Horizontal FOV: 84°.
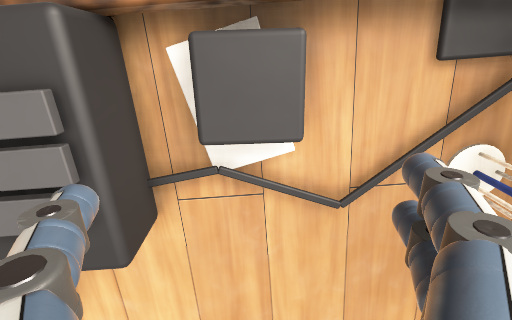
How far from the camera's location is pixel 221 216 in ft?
1.452

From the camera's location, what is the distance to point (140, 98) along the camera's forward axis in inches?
14.90

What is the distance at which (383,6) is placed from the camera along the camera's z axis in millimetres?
344

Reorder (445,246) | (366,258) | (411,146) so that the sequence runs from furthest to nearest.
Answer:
1. (366,258)
2. (411,146)
3. (445,246)

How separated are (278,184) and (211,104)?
0.147 m

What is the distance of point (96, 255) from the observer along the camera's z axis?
0.320 m

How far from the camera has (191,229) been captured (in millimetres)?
450

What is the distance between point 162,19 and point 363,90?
0.885 ft

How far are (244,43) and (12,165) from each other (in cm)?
25.3

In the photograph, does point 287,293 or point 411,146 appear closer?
point 411,146

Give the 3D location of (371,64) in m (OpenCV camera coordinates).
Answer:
(0.149, -0.123, 0.367)

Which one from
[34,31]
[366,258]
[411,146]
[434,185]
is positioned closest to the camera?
[434,185]

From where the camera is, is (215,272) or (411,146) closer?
(411,146)

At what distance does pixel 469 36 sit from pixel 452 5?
4.4 cm

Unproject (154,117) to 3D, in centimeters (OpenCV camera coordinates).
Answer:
(-13.8, -5.8, 38.7)

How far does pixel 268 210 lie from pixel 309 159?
0.102 metres

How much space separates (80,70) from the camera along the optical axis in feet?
0.860

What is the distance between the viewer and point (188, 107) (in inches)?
15.09

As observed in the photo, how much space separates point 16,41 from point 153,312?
459 mm

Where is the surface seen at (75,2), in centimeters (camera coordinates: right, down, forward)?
(-18.1, -15.8, 28.6)

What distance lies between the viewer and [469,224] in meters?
0.070

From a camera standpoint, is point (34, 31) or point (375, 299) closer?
point (34, 31)

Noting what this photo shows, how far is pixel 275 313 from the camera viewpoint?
51.4 centimetres
